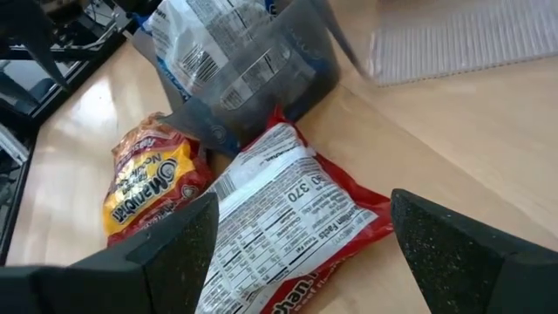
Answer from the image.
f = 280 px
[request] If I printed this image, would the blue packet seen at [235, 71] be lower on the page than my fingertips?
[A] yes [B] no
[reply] [B]
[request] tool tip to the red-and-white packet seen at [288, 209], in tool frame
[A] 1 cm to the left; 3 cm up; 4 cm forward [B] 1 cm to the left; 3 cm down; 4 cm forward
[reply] [B]
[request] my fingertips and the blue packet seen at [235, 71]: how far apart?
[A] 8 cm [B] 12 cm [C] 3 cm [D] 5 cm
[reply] [B]
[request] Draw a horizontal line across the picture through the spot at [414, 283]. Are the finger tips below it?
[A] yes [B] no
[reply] [B]
